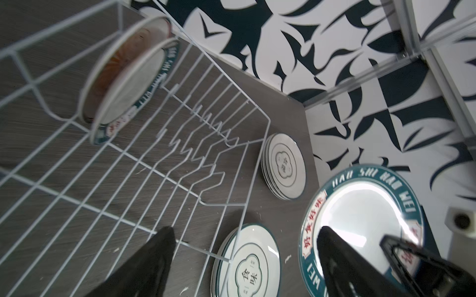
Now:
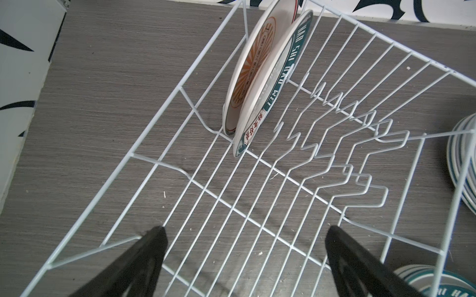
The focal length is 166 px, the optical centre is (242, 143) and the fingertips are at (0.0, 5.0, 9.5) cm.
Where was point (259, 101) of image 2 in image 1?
[127, 94]
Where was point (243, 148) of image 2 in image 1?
[103, 139]
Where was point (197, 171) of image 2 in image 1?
[22, 165]
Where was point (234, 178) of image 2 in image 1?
[87, 173]
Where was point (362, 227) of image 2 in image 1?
[211, 205]
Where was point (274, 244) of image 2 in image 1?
[132, 235]
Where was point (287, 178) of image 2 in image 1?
[153, 171]
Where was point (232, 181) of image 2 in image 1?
[84, 177]
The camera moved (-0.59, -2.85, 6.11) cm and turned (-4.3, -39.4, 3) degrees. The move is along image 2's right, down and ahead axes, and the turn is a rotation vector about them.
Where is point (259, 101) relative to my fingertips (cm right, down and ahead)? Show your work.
Match in image 1: (127, 94)
Lens distortion: small, but non-square pixels can throw off triangulation
Estimated depth: about 17.1 cm
Right of the camera: about 1.8 cm
Down from the camera: about -4.0 cm
Offset = (right, down, depth) - fingertips = (1.8, -4.0, 17.1) - (0.0, 5.0, 9.5) = (1.8, -9.0, 7.6) cm
Between the fingers? no
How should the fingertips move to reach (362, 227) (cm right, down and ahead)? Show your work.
Match in image 1: (211, 205)
Lens distortion: small
Corrected for the turn = (211, 205) rotated by (4.3, 39.4, -3) degrees = (336, 196)
Disparity in y = 196 - 227 = -31 px
Pixels from centre = 196 - 143 = 53 px
Depth = (focal length * move down - pixels from centre * move ahead) / disparity = (166 * (-2.85) - 53 * 6.11) / (-31) = (-473.1 - 323.83) / (-31) = -796.93 / (-31) = 25.7 cm
Right of the camera: about 18.5 cm
Down from the camera: about 12.2 cm
Offset = (right, down, depth) - fingertips = (18.5, 12.2, 25.7) - (0.0, 5.0, 9.5) = (18.5, 7.2, 16.2) cm
Between the fingers? no
